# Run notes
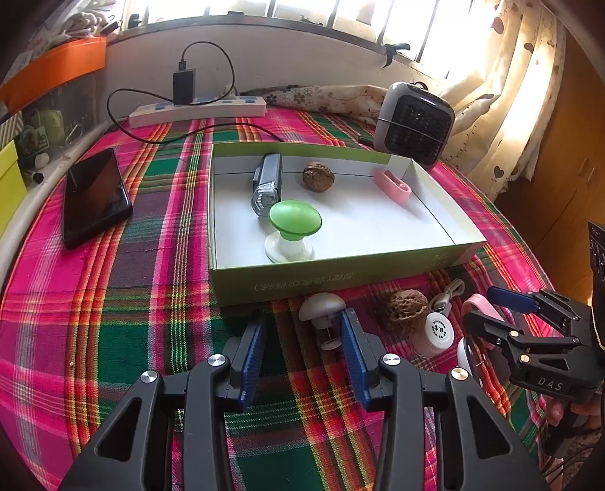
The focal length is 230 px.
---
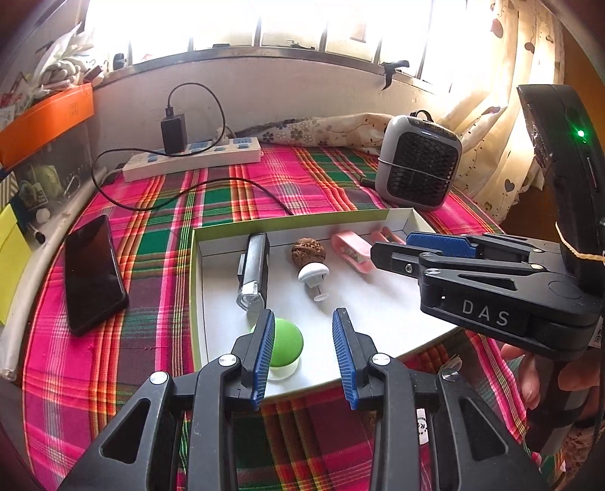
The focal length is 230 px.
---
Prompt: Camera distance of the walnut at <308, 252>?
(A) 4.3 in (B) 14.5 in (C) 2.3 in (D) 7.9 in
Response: (D)

